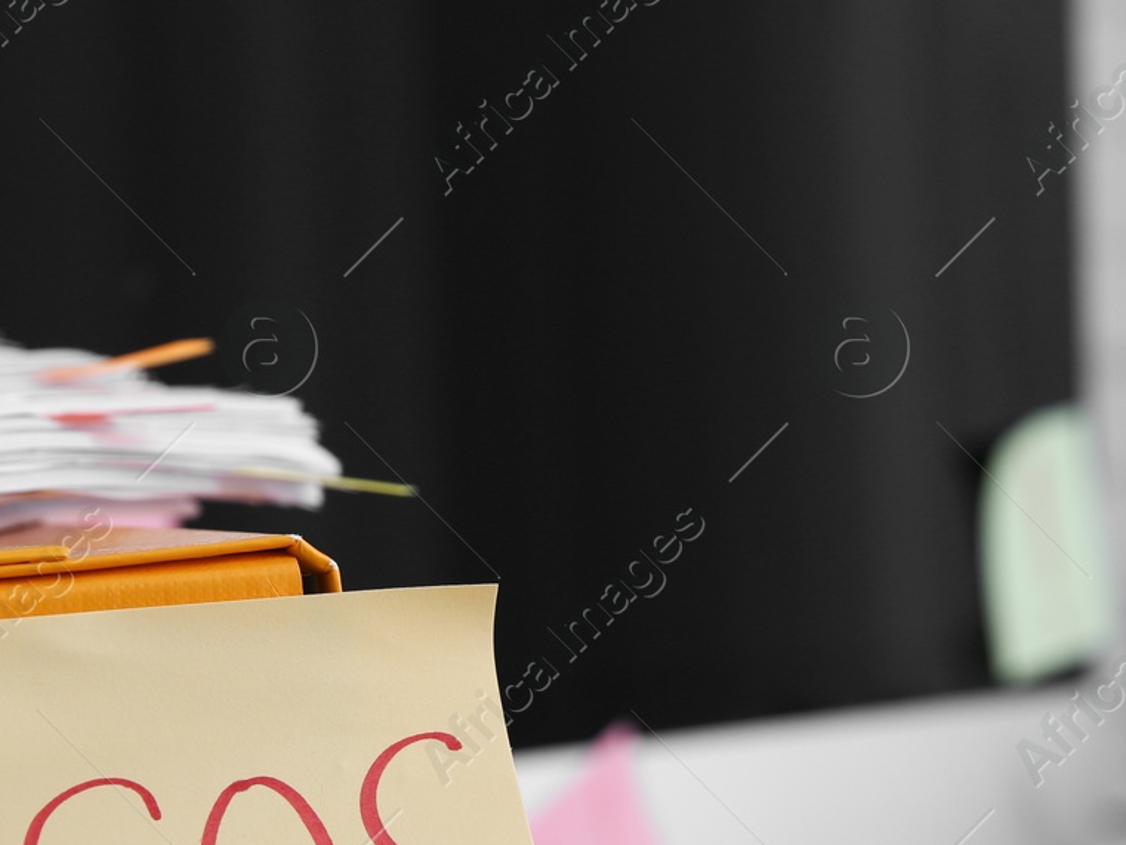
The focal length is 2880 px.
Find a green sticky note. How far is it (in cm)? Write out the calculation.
Pixel: (1045, 549)
Endpoints: (1043, 677), (1045, 410)
Size in pixels = sqrt((1045 - 1043)**2 + (677 - 410)**2) = 267 px
Physical size ~ 7.3 cm
Depth = focal length * physical size / size in pixels = 2880 * 7.3 / 267 = 78.7 cm
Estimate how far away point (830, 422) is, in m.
0.71
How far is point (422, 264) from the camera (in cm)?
61.8
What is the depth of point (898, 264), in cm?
73.5
